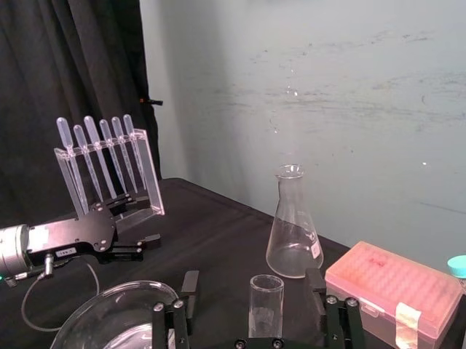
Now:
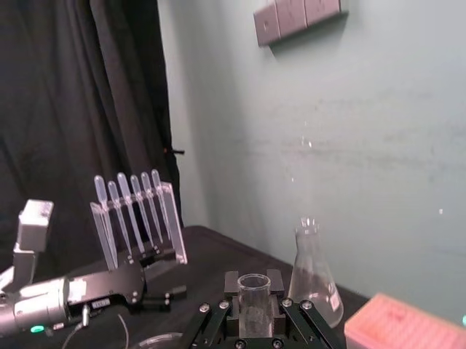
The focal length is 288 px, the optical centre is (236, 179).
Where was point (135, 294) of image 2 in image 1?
[103, 242]
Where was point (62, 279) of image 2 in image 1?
[20, 227]
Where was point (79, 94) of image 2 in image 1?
[38, 31]
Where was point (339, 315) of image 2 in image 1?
[319, 263]
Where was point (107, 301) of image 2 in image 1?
[73, 250]
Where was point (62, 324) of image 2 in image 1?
[24, 274]
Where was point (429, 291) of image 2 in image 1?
[404, 242]
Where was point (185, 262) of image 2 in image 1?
[162, 213]
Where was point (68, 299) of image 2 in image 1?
[28, 247]
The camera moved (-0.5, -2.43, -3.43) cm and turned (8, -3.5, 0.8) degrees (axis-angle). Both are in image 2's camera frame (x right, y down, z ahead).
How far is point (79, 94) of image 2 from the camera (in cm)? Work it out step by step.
In image 1: (38, 31)
Lens distortion: small
Without the rotation = (38, 31) rotated by (-8, 3.5, -0.8) degrees = (71, 85)
Disparity in y = 85 - 94 = -9 px, too small to triangulate
Estimated depth ≈ 105.0 cm
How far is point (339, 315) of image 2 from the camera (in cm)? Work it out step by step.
In image 1: (319, 263)
Lens distortion: small
Without the rotation = (319, 263) rotated by (-8, 3.5, -0.8) degrees = (345, 310)
Disparity in x = 345 - 339 = 6 px, too small to triangulate
Estimated depth ≈ 40.6 cm
